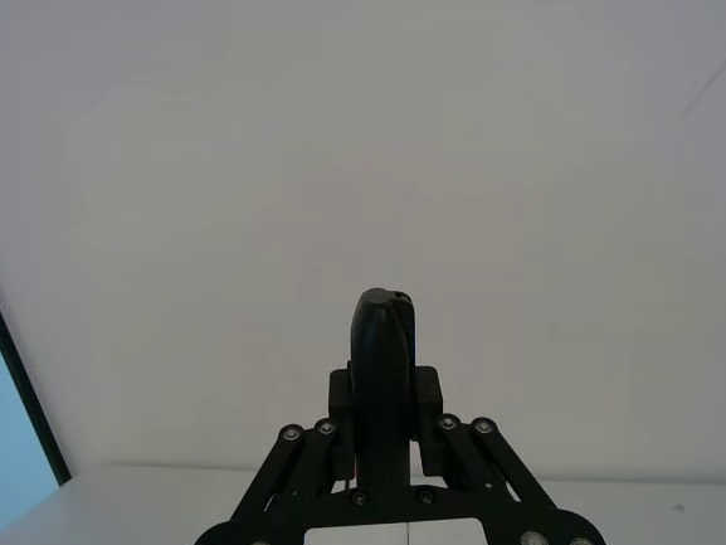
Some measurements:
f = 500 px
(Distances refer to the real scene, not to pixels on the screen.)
> What is the direct line distance between the point at (464,403) and the point at (560,397)? A rough figure will do.
10 cm
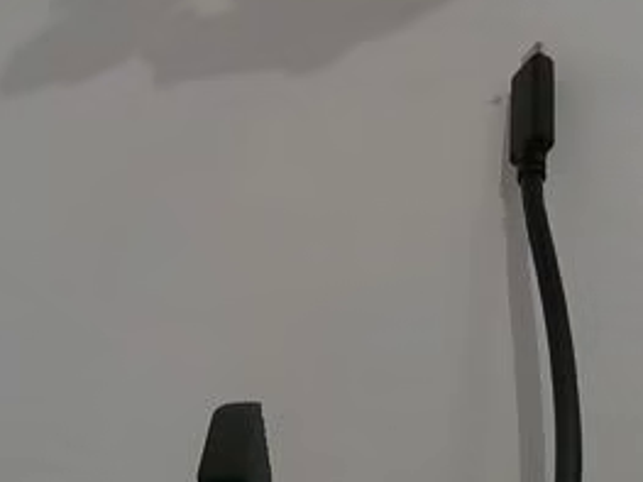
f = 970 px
> What is the direct line distance between the point at (167,473) and the point at (319,390)? A rough figure will do.
4 cm
